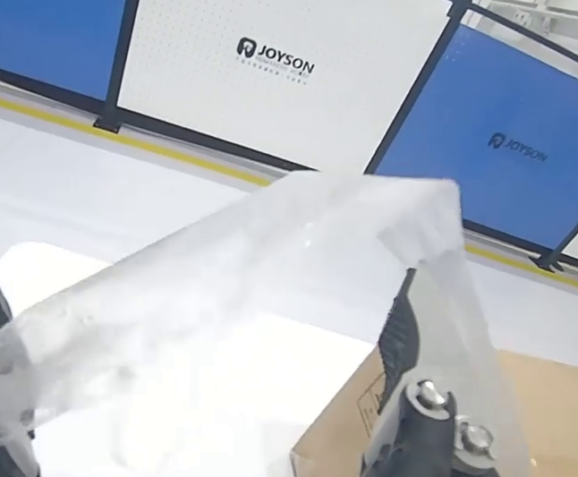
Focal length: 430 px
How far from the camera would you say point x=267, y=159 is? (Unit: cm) 252.2 centimeters
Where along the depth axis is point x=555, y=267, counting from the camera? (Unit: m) 3.220 meters
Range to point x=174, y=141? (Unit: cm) 243.5 centimeters
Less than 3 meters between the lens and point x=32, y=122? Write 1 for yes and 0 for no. 1
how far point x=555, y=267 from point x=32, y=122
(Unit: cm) 338.3 centimeters
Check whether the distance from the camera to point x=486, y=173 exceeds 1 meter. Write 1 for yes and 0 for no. 1
